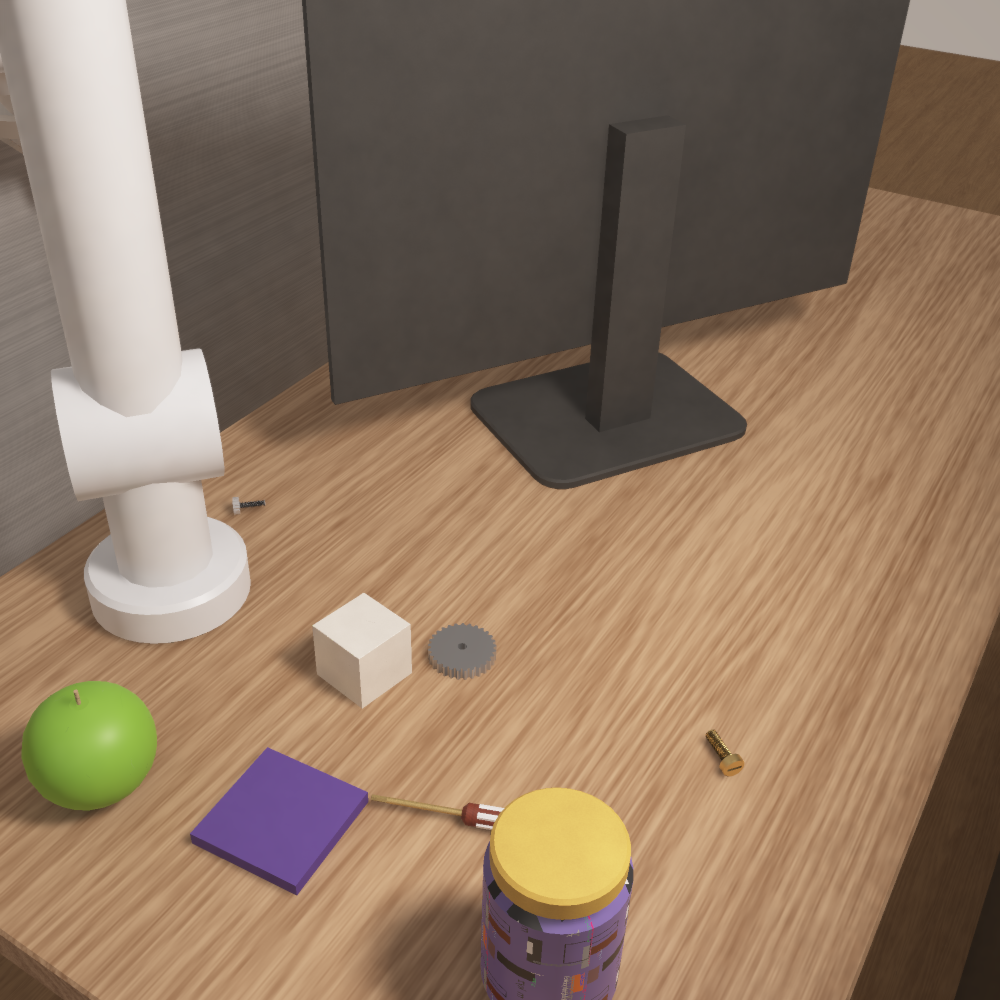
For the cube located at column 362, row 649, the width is 71 millimetres.
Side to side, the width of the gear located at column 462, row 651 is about 47 millimetres.
